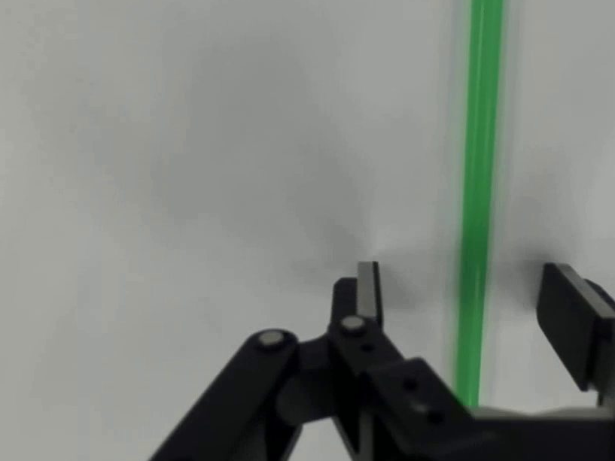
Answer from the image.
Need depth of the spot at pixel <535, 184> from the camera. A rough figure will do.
~15 centimeters.

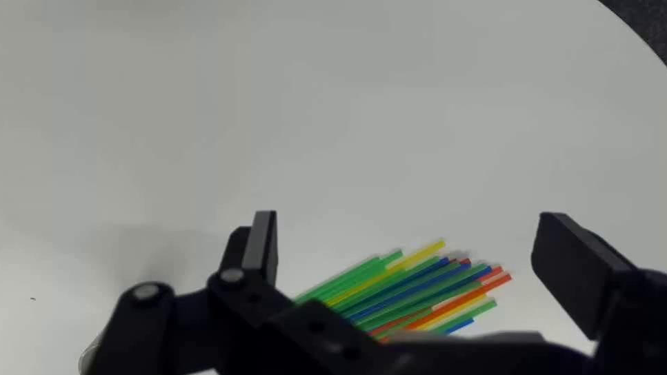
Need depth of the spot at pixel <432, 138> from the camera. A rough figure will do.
~55 centimeters.

